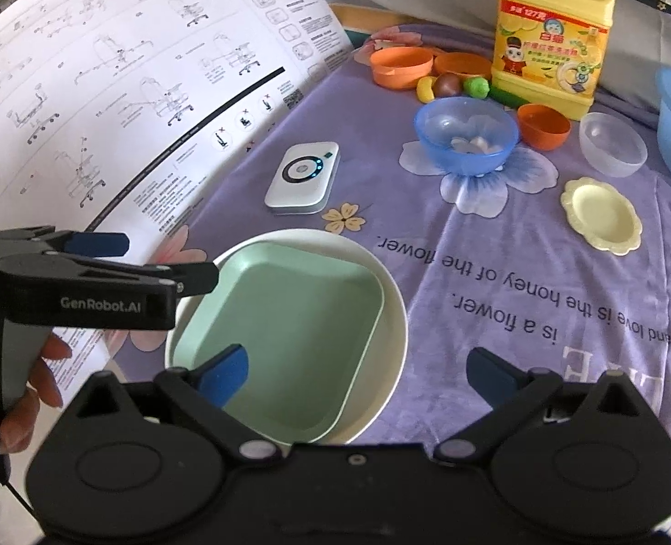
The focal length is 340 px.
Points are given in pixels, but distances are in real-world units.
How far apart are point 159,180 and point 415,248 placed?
313 mm

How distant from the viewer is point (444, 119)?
1.082 feet

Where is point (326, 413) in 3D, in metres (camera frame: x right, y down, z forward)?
(-0.007, 0.090, 0.204)

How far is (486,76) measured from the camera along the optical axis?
0.389 meters

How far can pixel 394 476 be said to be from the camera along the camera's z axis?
0.162 ft

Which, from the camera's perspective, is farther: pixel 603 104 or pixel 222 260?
pixel 603 104

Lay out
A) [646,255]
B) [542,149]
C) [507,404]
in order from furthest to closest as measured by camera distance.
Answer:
[542,149] → [646,255] → [507,404]

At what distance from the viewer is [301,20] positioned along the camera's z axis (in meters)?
0.488

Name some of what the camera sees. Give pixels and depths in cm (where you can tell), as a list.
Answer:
- pale green square plate [297,323]: 25.0 cm
- white round plate [389,364]: 21.0 cm
- clear bowl [612,145]
- small blue bowl [464,135]: 34.7 cm
- orange bowl [543,126]
- yellow scalloped dish [602,217]: 25.6 cm

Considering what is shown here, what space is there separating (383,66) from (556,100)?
0.239 metres

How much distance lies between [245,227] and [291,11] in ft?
1.459

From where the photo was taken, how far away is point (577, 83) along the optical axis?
29.7 cm

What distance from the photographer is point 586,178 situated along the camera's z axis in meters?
0.279

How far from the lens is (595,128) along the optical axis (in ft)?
0.948

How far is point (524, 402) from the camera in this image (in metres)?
0.068

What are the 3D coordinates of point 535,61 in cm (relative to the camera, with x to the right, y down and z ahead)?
(24.5, -26.4, 30.9)

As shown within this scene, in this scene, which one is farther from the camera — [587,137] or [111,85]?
[111,85]

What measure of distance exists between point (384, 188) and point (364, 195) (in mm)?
22
